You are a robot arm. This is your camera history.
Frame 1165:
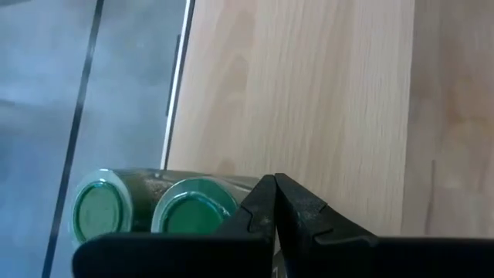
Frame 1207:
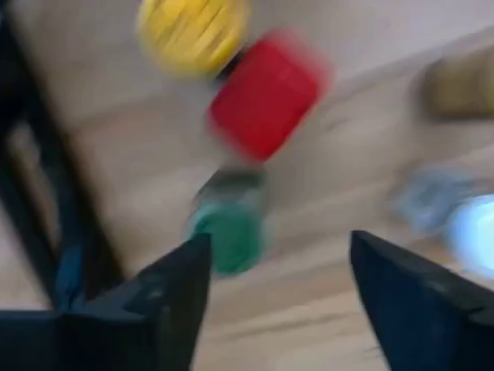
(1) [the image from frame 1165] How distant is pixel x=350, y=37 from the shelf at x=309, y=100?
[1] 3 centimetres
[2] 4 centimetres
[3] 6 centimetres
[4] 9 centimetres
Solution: 3
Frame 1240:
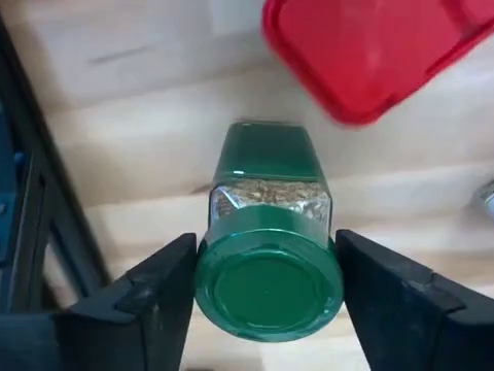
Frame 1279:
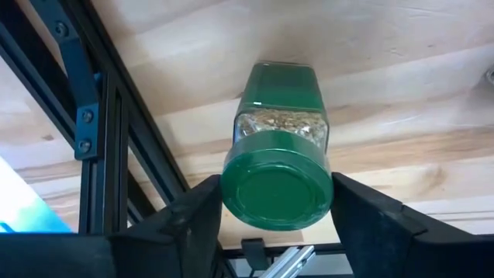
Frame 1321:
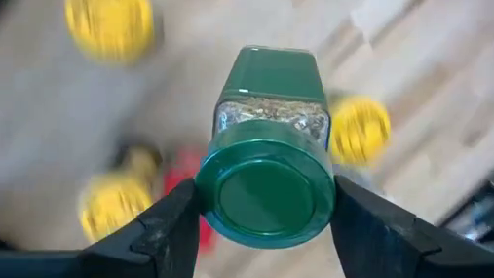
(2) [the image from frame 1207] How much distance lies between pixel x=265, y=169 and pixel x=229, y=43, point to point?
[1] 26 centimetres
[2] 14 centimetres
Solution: 2
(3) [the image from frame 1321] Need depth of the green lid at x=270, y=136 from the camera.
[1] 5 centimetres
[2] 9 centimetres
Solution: 2
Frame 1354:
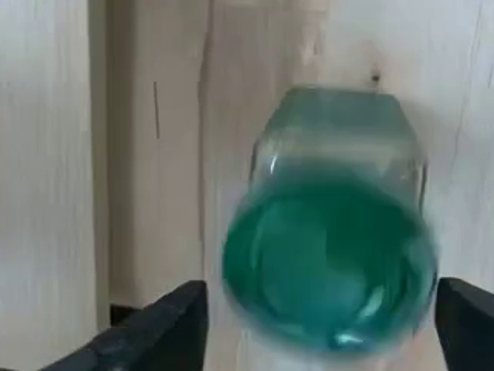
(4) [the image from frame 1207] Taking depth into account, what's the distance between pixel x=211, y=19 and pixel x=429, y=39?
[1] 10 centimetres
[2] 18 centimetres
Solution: 2
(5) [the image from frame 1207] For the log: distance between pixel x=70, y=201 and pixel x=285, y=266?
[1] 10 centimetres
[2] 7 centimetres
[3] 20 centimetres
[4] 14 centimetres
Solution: 3
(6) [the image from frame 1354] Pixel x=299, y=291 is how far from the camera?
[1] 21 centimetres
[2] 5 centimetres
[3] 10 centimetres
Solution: 3
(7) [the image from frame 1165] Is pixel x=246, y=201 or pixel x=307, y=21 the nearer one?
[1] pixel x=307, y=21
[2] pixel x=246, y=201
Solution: 2
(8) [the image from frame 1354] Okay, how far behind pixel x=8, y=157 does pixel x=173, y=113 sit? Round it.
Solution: 3 centimetres.
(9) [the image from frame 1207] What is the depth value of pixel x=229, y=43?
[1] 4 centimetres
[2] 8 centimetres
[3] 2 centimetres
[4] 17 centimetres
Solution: 4
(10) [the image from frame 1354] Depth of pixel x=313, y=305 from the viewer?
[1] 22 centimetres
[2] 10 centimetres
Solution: 2
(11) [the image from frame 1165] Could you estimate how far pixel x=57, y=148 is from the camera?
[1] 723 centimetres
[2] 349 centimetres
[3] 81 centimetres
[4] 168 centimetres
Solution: 4
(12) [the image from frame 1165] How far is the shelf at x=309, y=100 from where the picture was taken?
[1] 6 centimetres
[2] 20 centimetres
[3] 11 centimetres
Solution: 2
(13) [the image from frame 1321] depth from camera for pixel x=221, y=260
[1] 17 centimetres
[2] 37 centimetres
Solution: 2
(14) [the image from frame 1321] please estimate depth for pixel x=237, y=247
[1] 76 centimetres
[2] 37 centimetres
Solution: 2
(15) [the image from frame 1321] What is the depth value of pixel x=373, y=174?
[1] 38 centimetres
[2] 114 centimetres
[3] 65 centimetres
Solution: 1
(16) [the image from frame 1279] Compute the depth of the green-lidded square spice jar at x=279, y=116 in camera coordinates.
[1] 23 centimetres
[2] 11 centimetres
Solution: 2
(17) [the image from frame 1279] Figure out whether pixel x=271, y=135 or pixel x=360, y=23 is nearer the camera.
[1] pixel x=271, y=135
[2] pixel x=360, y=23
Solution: 1
